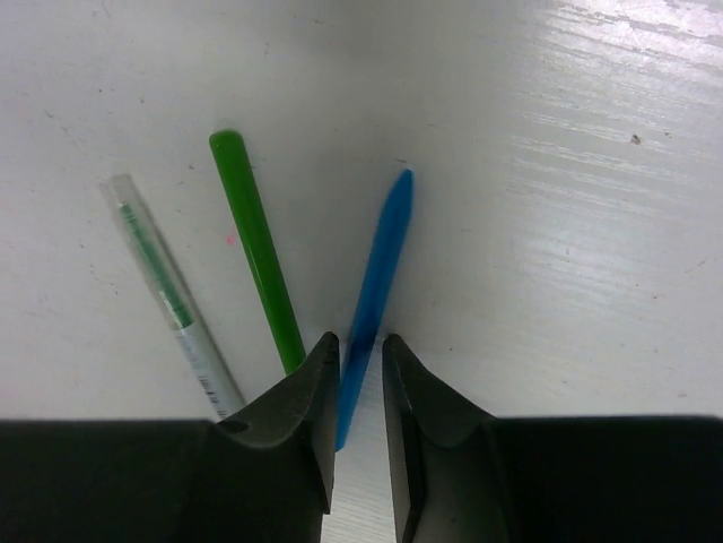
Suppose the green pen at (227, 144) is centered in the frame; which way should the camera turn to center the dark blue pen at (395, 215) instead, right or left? Right
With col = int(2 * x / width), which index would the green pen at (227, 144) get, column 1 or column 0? Column 0
